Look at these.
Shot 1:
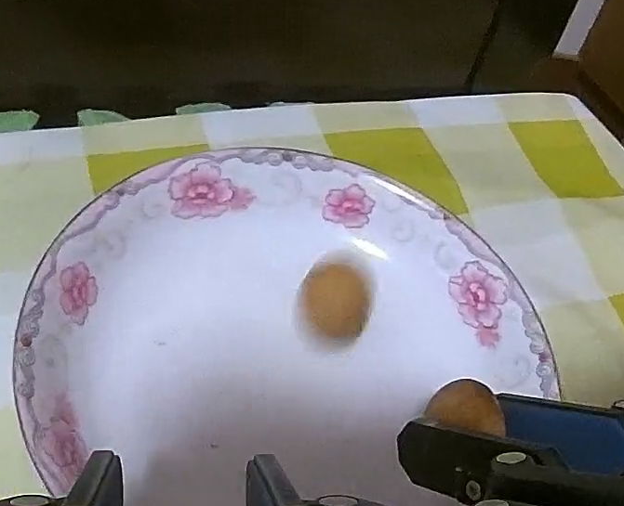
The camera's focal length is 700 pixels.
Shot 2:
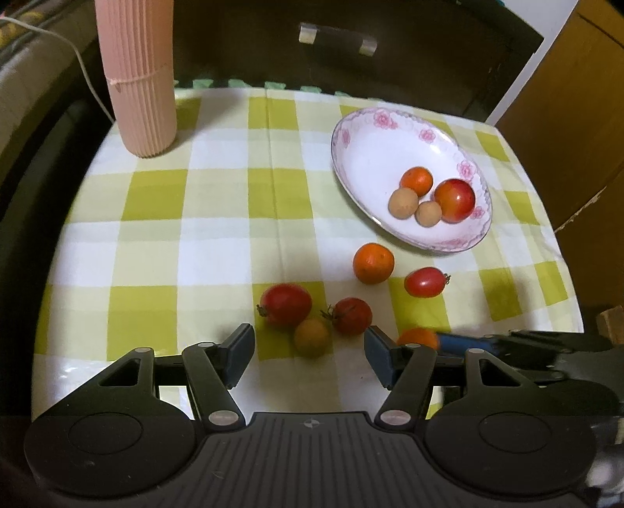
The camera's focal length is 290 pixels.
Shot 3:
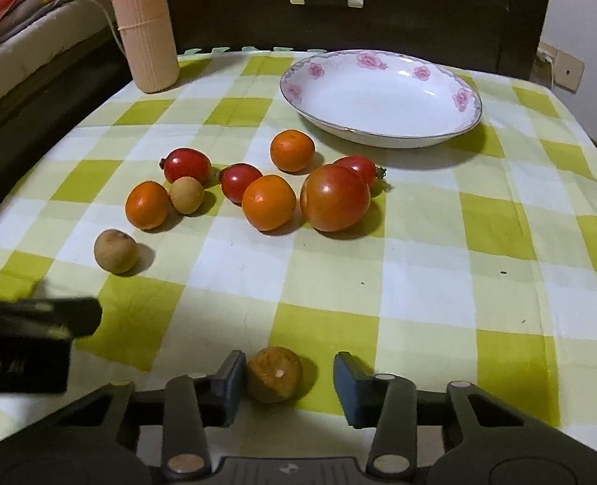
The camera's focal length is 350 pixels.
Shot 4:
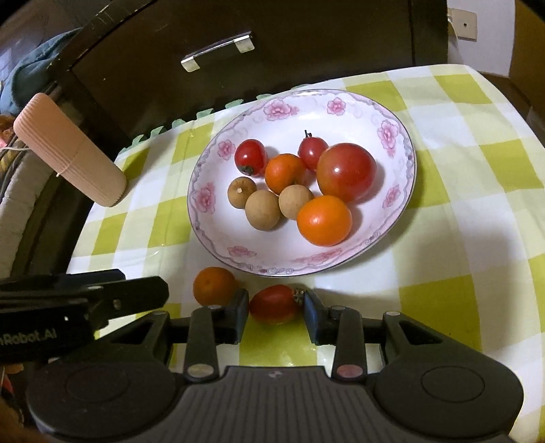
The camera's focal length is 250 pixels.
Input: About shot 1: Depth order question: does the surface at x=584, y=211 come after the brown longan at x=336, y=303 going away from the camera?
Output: yes
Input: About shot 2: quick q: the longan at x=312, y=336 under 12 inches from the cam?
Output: yes
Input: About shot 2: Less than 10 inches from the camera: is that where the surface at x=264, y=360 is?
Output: yes
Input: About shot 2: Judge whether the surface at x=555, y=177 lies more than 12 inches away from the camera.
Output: yes
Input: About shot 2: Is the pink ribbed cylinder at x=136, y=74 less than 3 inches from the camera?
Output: no
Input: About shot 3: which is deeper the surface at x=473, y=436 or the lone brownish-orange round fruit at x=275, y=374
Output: lone brownish-orange round fruit at x=275, y=374
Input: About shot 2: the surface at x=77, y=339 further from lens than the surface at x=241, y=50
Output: no
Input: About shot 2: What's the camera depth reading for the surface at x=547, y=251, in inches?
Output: 12.0
